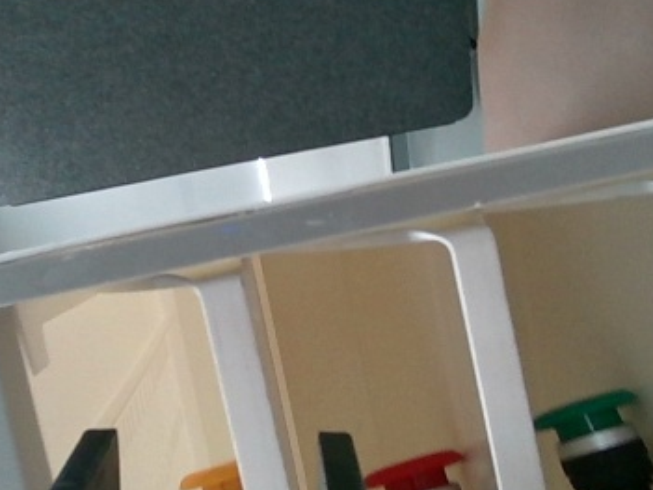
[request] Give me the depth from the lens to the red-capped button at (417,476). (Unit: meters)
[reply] 0.26 meters
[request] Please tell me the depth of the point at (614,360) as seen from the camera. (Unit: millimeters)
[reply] 279 millimeters
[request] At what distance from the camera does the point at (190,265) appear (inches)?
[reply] 7 inches
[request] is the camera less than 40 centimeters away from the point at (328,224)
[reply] Yes
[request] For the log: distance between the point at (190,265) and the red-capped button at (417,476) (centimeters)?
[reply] 13 centimeters
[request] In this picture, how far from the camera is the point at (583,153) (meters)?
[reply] 0.19 meters
